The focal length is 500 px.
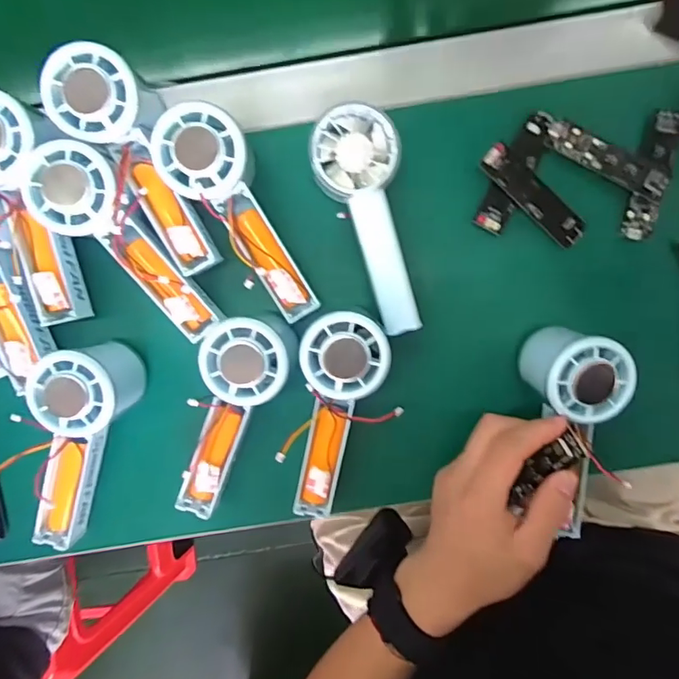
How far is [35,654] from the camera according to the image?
2.221 ft

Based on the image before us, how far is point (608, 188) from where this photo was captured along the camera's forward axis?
36.0 cm

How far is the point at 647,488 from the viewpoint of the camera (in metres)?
0.495

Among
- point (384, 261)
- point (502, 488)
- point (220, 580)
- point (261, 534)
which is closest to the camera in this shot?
point (502, 488)

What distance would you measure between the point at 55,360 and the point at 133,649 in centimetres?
138.8

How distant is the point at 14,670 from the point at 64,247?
0.626 m

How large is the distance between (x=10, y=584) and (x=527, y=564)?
66.1 centimetres

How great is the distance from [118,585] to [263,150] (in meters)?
1.309

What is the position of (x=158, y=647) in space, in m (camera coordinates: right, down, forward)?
(-0.498, 0.854, 1.380)

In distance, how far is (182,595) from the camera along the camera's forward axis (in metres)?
1.421

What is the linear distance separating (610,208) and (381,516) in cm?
29.8

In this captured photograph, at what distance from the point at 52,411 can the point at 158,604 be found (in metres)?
1.326

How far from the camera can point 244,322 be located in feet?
1.067

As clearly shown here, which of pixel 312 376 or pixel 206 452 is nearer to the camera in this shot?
pixel 312 376

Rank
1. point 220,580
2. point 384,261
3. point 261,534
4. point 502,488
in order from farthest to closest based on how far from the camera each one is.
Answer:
point 220,580 → point 261,534 → point 384,261 → point 502,488

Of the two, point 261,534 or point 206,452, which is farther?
point 261,534

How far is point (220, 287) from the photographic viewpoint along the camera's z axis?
383mm

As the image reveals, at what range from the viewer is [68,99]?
316 mm

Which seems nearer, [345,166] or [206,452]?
[345,166]

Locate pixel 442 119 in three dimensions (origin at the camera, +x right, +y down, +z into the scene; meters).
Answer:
(0.084, -0.179, 0.408)

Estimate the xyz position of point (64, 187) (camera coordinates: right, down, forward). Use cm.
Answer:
(-17.2, -9.5, 32.1)

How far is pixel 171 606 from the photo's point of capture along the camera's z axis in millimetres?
1411

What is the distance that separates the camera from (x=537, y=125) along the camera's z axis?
1.181 ft
